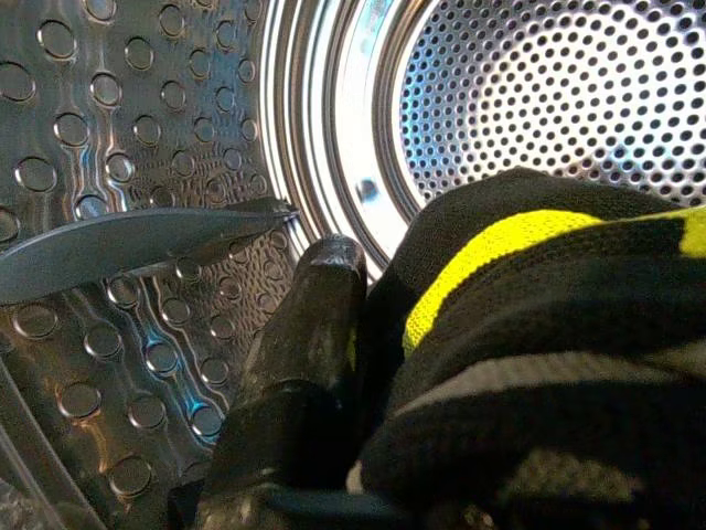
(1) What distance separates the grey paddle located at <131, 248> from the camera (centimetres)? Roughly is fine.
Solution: 29
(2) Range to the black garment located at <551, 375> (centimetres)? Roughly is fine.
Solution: 6
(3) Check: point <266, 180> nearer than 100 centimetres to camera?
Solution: Yes
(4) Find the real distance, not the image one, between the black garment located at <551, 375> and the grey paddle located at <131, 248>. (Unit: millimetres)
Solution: 294
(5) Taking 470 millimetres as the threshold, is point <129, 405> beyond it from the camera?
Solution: No
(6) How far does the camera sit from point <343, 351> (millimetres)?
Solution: 64
